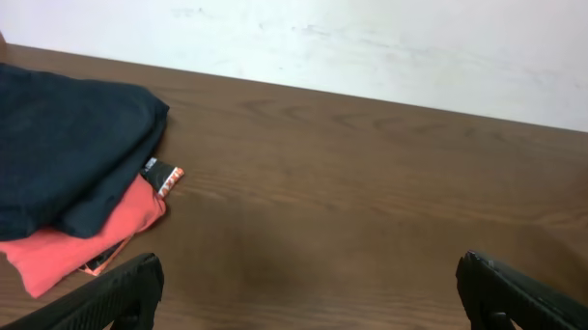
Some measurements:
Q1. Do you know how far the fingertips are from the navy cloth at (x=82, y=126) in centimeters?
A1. 42 centimeters away.

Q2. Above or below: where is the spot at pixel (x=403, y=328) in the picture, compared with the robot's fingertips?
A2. In the picture, the spot at pixel (x=403, y=328) is below the robot's fingertips.

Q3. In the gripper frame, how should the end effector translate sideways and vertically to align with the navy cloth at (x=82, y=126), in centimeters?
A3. Move the gripper 29 centimeters left and 7 centimeters down.

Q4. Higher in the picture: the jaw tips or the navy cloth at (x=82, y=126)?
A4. The navy cloth at (x=82, y=126) is higher in the picture.

